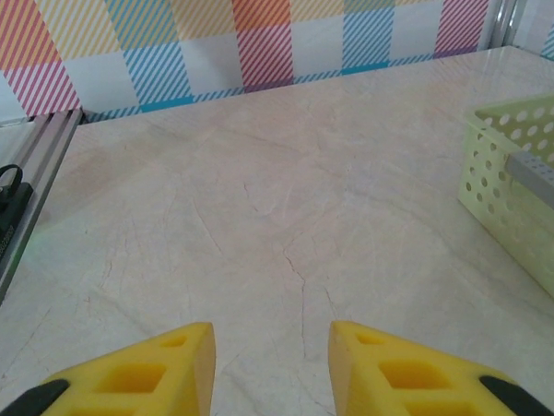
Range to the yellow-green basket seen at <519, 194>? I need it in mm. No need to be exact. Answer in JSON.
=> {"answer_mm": 245}
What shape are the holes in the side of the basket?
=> The holes in the basket's side are round.
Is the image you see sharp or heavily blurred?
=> Fairly sharp, slightly soft
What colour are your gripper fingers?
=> My gripper fingers are yellow.
